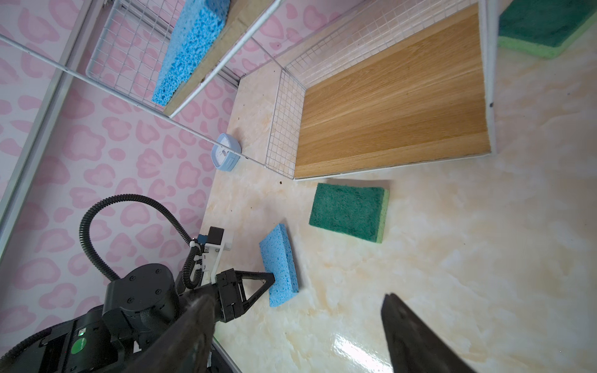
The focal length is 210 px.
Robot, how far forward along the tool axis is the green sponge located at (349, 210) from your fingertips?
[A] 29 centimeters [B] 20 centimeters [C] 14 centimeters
[B]
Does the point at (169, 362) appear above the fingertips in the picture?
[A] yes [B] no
[B]
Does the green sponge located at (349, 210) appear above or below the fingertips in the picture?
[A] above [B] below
[A]
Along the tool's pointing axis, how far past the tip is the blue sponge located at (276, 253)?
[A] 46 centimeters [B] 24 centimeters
[B]
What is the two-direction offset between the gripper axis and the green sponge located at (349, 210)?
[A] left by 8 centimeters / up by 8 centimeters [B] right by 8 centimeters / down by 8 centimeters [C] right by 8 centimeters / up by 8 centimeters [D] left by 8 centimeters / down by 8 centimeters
[B]
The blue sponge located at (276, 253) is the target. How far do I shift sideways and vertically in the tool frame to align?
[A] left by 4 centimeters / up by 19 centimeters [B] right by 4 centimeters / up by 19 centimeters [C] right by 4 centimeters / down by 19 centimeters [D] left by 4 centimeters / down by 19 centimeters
[D]
